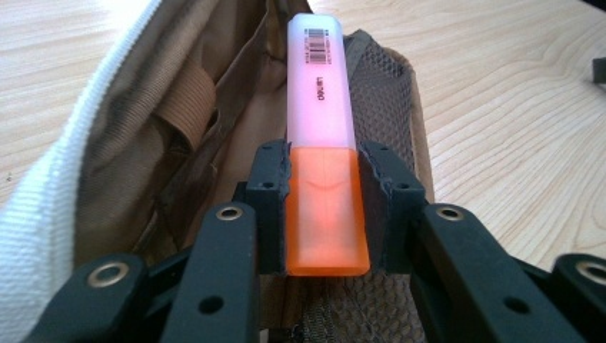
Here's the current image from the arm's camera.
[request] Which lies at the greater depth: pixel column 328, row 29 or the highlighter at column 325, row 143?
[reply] The more distant is pixel column 328, row 29.
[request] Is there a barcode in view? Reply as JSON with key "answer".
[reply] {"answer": "yes"}
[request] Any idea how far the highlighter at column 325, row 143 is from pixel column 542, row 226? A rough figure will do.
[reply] My estimate is 179 millimetres.
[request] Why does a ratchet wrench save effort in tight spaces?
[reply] It can swing back without turning the bolt, so you needn't lift it off and reposition it.
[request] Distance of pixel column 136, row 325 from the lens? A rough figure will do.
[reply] Depth: 55 millimetres.
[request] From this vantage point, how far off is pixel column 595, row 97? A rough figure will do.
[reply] Around 281 millimetres.
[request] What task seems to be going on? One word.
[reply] Packing
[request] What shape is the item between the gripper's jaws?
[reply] A long, flat rectangular block
